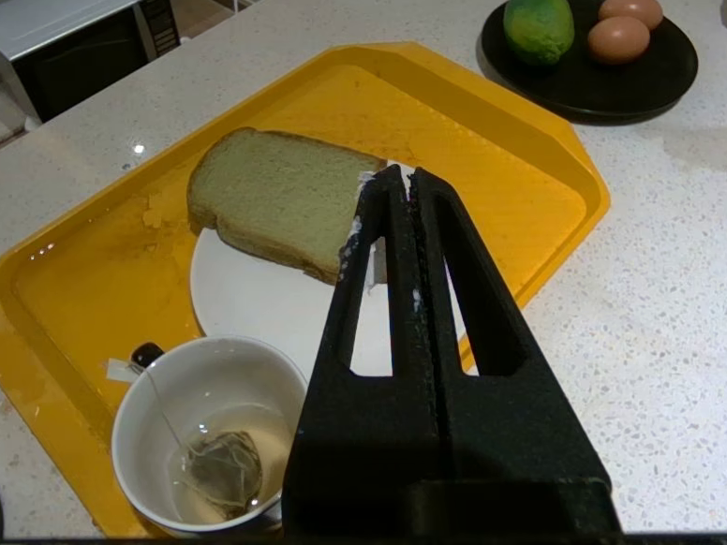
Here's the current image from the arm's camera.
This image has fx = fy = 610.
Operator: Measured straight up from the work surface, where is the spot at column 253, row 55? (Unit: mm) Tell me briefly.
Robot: Its height is 0 millimeters.
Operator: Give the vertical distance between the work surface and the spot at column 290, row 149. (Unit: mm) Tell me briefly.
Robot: Its height is 40 millimeters.
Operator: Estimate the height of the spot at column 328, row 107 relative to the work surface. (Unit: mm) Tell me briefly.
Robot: Its height is 0 millimeters.
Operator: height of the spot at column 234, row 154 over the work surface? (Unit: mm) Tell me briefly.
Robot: Its height is 44 millimeters.
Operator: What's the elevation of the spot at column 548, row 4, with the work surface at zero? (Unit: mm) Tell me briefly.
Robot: Its height is 67 millimeters.
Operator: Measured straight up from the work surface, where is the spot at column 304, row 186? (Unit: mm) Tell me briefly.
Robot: It's 33 millimeters up.
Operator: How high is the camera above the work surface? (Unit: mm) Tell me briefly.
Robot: It's 375 millimeters up.
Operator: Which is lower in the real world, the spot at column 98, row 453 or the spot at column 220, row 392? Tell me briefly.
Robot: The spot at column 98, row 453 is lower.
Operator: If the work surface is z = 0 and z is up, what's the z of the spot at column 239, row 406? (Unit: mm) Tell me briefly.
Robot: Its height is 37 millimeters.
